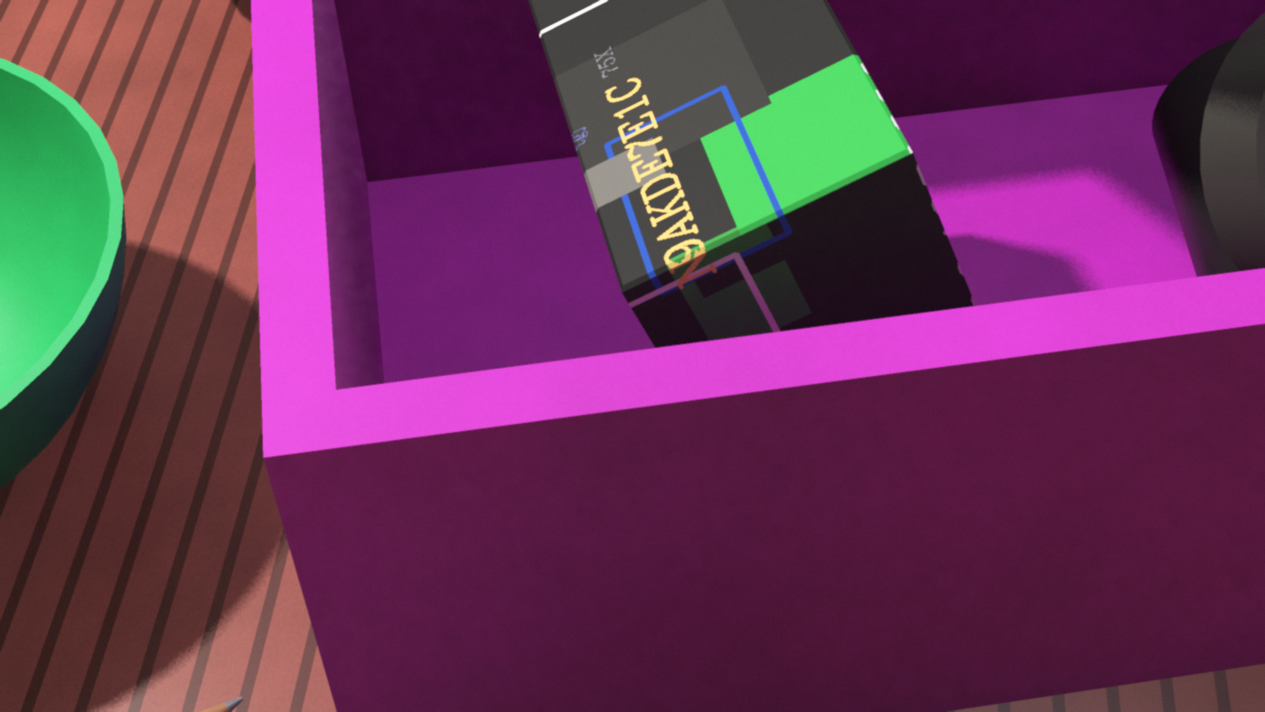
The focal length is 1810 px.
The range from the camera to the box at pixel (x=744, y=167) is 34.5 centimeters.
The depth at the point at (x=108, y=178) is 42.7 centimeters.
The estimated distance from the point at (x=384, y=60) to the box at pixel (x=744, y=167) is 16.3 centimeters.
